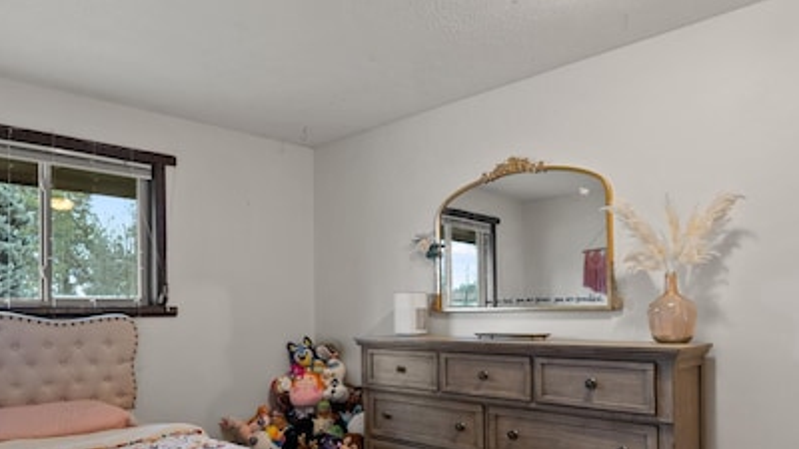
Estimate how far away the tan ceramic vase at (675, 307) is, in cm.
253.6
